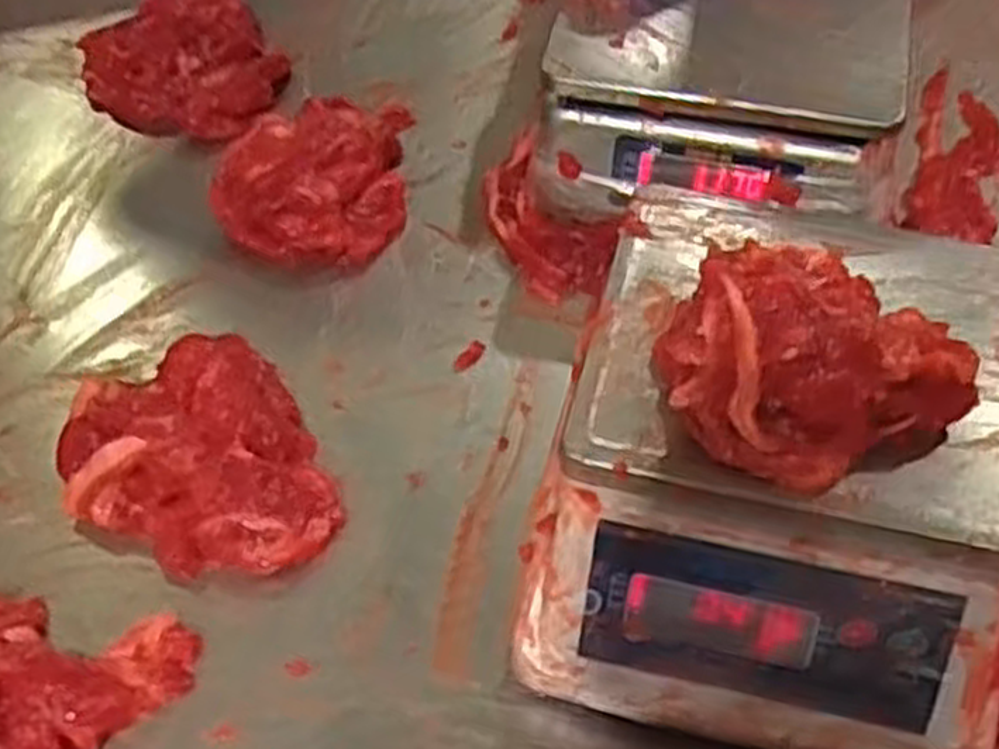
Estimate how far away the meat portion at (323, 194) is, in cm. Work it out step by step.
Endpoints: (209, 186), (406, 186)
Real size ~ 13.6 cm
Size in pixels = 406 - 209 = 197 px
Focal length ~ 1120 px
Distance from the camera = focal length * real size / size in pixels = 1120 * 13.6 / 197 = 77.3 cm
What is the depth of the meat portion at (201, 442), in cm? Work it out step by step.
Endpoints: (64, 498), (342, 498)
Real size ~ 15.7 cm
Size in pixels = 342 - 64 = 278 px
Distance from the camera = focal length * real size / size in pixels = 1120 * 15.7 / 278 = 63.3 cm
